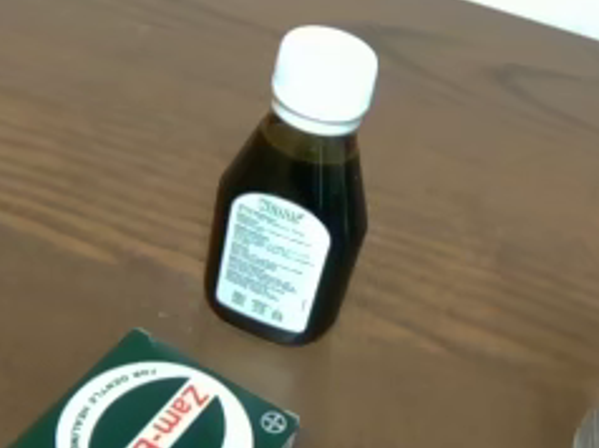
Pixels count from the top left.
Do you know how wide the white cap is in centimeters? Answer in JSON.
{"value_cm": 2.9}
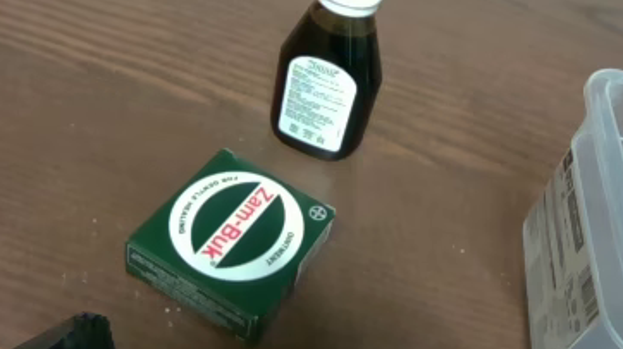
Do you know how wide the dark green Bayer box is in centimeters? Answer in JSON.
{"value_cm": 6.3}
